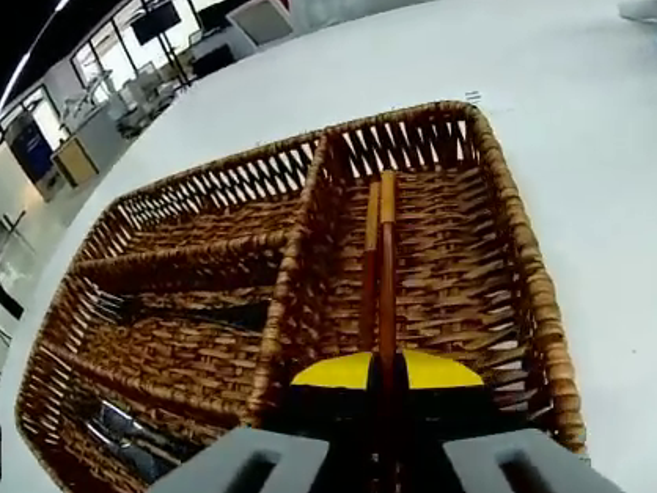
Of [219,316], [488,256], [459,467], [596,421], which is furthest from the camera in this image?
[219,316]

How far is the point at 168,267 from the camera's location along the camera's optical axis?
8.10 inches

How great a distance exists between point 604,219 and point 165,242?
33.8 centimetres

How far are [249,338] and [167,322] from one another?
0.078 metres

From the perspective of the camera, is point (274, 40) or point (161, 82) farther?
point (161, 82)

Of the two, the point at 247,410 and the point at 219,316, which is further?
the point at 219,316

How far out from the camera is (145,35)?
9.200 ft

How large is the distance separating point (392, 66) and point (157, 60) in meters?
5.400

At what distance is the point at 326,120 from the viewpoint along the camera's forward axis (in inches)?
12.88

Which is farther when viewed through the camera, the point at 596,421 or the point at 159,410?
the point at 159,410

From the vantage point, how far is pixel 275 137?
34.5cm

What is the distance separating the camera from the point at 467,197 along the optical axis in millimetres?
182

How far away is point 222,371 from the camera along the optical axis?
172 millimetres

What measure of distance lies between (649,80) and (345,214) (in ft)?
1.129

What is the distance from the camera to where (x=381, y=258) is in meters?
0.171

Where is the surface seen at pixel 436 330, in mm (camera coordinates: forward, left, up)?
(142, -47, -39)

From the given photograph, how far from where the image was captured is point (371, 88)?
0.345 metres

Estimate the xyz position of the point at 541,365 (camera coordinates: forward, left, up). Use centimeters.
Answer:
(7.9, -6.1, -3.8)

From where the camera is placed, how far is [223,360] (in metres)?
0.177

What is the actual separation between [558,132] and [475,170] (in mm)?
87

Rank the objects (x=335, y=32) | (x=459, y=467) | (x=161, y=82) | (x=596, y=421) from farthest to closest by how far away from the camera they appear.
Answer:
(x=161, y=82)
(x=335, y=32)
(x=596, y=421)
(x=459, y=467)

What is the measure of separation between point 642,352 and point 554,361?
8.0 centimetres

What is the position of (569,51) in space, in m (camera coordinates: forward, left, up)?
(0.266, -0.281, 0.229)
